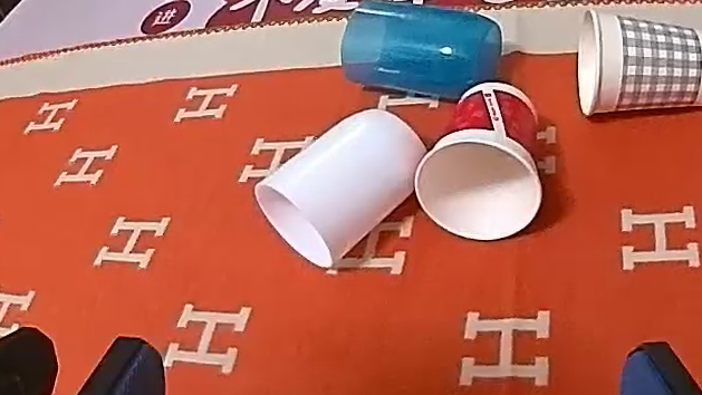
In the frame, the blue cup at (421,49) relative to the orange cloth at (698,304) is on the left.
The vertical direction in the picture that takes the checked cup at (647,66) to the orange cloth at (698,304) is down.
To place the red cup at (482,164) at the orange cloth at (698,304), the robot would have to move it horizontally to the right in the image.
